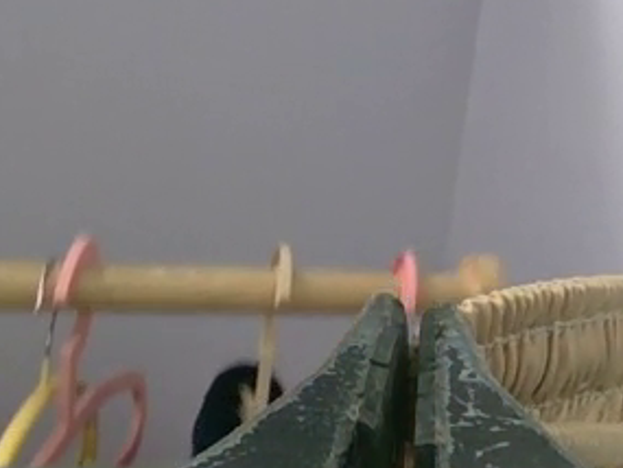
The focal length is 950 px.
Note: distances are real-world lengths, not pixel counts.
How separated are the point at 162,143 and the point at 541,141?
443 mm

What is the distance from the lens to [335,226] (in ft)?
3.483

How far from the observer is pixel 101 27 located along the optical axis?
84.4 centimetres

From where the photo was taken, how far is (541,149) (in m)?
1.083

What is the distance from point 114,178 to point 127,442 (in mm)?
246

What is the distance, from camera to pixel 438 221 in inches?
45.97

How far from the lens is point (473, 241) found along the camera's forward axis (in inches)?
46.21

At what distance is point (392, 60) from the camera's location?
3.472 feet

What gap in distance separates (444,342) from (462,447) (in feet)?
0.110

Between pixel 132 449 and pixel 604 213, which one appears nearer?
pixel 132 449

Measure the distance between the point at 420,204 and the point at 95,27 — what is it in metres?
0.459

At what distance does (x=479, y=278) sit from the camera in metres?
0.646

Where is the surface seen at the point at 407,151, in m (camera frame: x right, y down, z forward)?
(0.117, -0.097, 1.109)

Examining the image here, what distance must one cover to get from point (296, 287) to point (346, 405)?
1.655 ft

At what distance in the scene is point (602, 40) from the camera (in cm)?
100.9

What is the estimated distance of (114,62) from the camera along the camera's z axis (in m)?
0.857

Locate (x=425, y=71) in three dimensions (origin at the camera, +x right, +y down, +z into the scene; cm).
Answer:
(13.6, -19.1, 109.9)

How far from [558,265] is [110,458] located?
551 mm

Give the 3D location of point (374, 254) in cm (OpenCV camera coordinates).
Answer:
(7.8, 2.4, 110.5)
